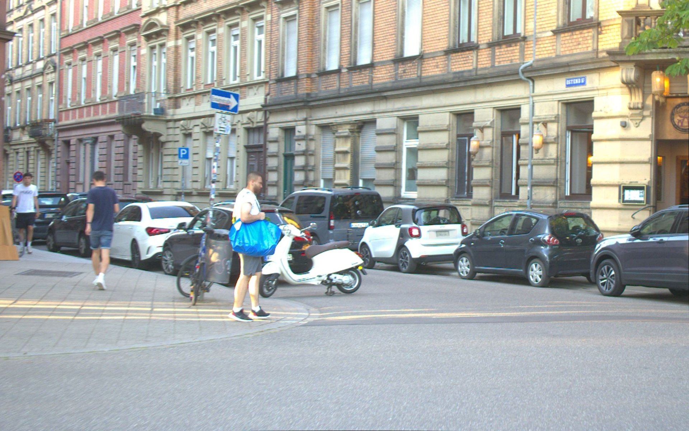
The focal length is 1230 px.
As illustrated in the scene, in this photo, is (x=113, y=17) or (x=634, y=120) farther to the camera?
(x=113, y=17)

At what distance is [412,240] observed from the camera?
27.0m

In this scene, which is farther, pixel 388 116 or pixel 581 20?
pixel 388 116

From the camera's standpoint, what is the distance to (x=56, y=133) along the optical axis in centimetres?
6614

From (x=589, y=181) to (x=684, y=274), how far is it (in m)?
9.31

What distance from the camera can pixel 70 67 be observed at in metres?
66.3

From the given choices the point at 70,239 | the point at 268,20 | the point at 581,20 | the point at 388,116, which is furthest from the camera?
the point at 268,20

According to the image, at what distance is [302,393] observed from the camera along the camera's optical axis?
30.9ft

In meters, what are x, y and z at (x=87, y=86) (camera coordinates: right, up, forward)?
(-13.18, 6.37, 63.45)

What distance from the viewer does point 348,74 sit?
3766cm

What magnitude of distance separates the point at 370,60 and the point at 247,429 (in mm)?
29554

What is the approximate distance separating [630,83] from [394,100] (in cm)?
1024

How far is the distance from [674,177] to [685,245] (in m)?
8.28

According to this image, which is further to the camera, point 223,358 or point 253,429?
point 223,358

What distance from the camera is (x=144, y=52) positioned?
55.9m

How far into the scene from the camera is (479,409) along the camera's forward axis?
8684 millimetres

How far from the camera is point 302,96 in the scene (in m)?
40.1

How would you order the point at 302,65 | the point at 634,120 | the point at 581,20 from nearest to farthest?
1. the point at 634,120
2. the point at 581,20
3. the point at 302,65

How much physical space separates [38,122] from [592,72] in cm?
4974

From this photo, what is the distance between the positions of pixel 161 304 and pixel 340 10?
23164 millimetres

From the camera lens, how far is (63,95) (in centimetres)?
6809

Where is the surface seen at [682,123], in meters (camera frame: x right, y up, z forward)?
(7.10, 1.81, 25.68)

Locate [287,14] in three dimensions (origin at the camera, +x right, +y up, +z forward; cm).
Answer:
(-185, 659, 4146)
